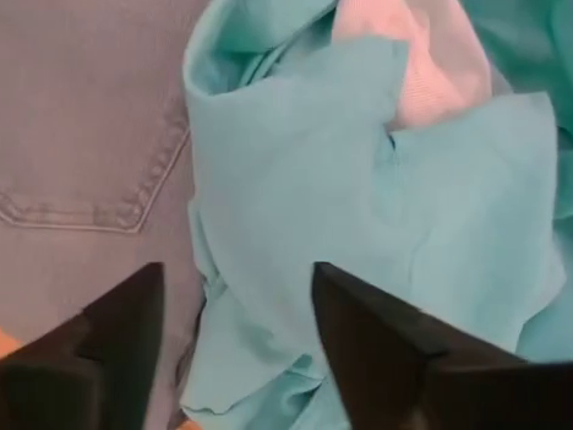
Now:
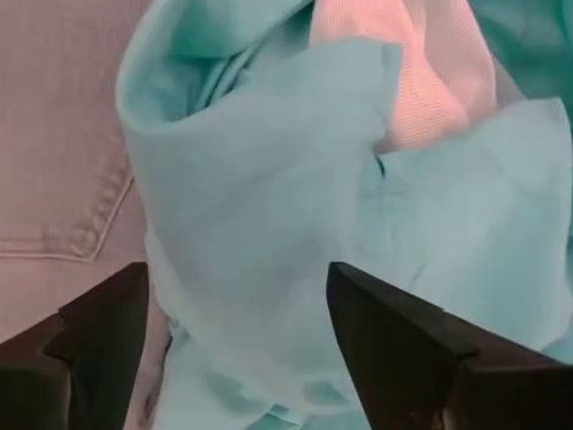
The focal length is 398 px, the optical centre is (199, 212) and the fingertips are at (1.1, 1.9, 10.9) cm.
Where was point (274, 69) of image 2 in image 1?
[302, 61]
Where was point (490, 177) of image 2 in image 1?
[484, 156]
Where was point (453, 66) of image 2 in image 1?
[453, 63]
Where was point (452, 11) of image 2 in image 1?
[452, 18]
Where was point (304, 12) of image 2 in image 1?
[326, 18]
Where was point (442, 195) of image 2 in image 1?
[444, 168]
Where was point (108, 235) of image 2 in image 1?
[152, 208]
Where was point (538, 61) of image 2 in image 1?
[530, 66]
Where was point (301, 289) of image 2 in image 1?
[320, 253]
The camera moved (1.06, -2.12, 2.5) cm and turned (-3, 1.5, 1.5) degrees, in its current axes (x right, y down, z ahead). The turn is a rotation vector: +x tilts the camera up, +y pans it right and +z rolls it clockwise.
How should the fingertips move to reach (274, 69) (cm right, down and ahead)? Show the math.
In image 1: (302, 61)
Lens distortion: small
Corrected for the turn = (302, 61) rotated by (3, -1.5, -1.5) degrees = (289, 35)
Parallax in y = 35 - 69 = -34 px
Pixels from centre = 35 - 212 = -177 px
Depth = (focal length * move down - pixels from centre * move ahead) / parallax = (398 * (-2.12) - (-177) * 2.5) / (-34) = (-843.76 - (-442.5)) / (-34) = -401.26 / (-34) = 11.8 cm
Right of the camera = (x - centre x) * depth / focal length = (274 - 199) * 11.8 / 398 = 2.2 cm
Down from the camera = (y - centre y) * depth / focal length = (69 - 212) * 11.8 / 398 = -4.2 cm
Offset = (right, down, depth) - fingertips = (2.2, -4.2, 11.8) - (1.1, 1.9, 10.9) = (1.1, -6.1, 0.9) cm
Is that point where the fingertips would close? no
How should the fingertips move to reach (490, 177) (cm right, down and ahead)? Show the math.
In image 1: (484, 156)
Lens distortion: small
Corrected for the turn = (484, 156) rotated by (3, -1.5, -1.5) degrees = (469, 129)
Parallax in y = 129 - 177 = -48 px
Pixels from centre = 129 - 212 = -83 px
Depth = (focal length * move down - pixels from centre * move ahead) / parallax = (398 * (-2.12) - (-83) * 2.5) / (-48) = (-843.76 - (-207.5)) / (-48) = -636.26 / (-48) = 13.3 cm
Right of the camera: about 9.9 cm
Down from the camera: about -1.2 cm
Offset = (right, down, depth) - fingertips = (9.9, -1.2, 13.3) - (1.1, 1.9, 10.9) = (8.8, -3.1, 2.4) cm
Is that point where the fingertips would close? no
